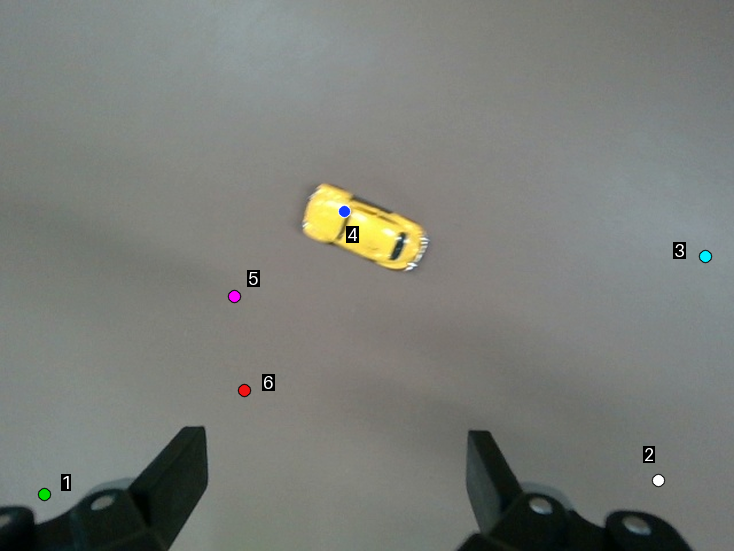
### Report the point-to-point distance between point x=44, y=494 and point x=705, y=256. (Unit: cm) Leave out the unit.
71.4

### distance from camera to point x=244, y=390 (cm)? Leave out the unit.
44.5

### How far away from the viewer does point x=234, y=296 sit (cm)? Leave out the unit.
42.4

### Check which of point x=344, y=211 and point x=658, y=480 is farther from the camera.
point x=658, y=480

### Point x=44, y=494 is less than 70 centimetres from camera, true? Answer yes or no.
Yes

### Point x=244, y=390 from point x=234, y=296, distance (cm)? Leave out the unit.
9.8

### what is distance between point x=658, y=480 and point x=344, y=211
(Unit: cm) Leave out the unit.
41.5

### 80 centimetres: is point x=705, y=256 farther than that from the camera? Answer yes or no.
No

